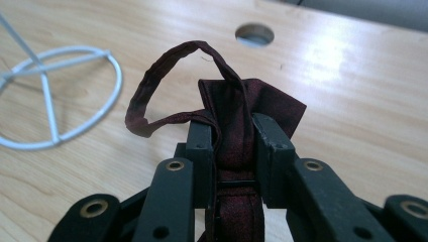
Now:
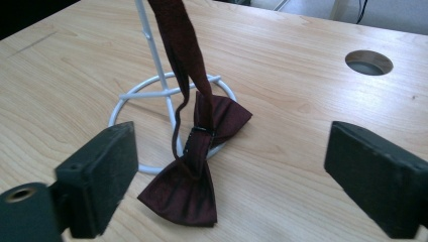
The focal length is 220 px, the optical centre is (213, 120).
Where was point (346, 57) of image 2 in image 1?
[238, 30]
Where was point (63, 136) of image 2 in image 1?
out of view
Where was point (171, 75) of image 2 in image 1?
[63, 51]
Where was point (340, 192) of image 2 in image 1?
hidden
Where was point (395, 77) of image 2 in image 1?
[272, 47]
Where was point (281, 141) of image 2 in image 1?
[156, 112]
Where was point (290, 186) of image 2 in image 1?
[154, 151]
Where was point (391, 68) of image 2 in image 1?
[272, 39]
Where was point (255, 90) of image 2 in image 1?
[144, 64]
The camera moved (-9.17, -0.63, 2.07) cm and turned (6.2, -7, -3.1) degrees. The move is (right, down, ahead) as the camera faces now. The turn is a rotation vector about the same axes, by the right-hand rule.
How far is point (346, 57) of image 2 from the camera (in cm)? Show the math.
Same point in image 1: (238, 30)
Lens distortion: small
With the camera's turn undone = (238, 30) rotated by (-6.2, 7, 3.1) degrees = (268, 57)
Disparity in x = 268 - 346 = -78 px
Pixels from centre = 268 - 213 = 55 px
Depth = (focal length * move right - pixels from centre * move ahead) / disparity = (220 * (-9.17) - 55 * 2.07) / (-78) = (-2017.4 - 113.85) / (-78) = -2131.25 / (-78) = 27.3 cm
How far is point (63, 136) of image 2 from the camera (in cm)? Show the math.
Same point in image 1: out of view, so can't triangulate
Estimated depth ≈ 22.9 cm
